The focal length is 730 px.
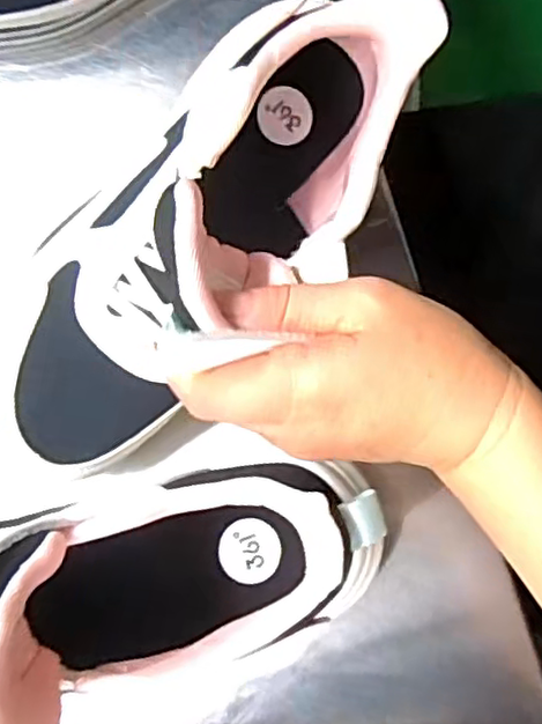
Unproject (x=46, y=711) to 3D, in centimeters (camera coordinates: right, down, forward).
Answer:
(-7.3, 11.3, 24.5)

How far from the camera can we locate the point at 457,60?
1478 mm

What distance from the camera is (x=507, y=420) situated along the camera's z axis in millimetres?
236

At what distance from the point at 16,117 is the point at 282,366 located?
24.7cm

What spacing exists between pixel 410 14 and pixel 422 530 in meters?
0.224

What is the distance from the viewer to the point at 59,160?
37.4cm

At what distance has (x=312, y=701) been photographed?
1.127 feet

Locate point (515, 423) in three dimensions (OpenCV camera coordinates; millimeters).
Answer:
(79, 20, 237)

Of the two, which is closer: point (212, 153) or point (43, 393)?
point (212, 153)

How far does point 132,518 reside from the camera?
0.851 ft

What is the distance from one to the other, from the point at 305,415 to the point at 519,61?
1490 mm

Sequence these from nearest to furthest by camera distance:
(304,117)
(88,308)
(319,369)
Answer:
1. (319,369)
2. (88,308)
3. (304,117)

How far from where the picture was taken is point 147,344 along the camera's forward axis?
29.6 centimetres

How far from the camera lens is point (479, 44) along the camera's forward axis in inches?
57.65

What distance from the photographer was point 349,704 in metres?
0.349

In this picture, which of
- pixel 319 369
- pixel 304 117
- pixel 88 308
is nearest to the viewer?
pixel 319 369

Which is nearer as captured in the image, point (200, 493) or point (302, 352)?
point (302, 352)

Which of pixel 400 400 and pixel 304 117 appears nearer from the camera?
pixel 400 400

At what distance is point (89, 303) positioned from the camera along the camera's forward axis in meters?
0.291

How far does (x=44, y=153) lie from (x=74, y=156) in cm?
1.6

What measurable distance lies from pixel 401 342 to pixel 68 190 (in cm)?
22.0

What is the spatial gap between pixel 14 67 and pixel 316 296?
245 millimetres

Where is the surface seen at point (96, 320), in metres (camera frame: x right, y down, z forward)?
(-0.070, -0.017, 0.292)
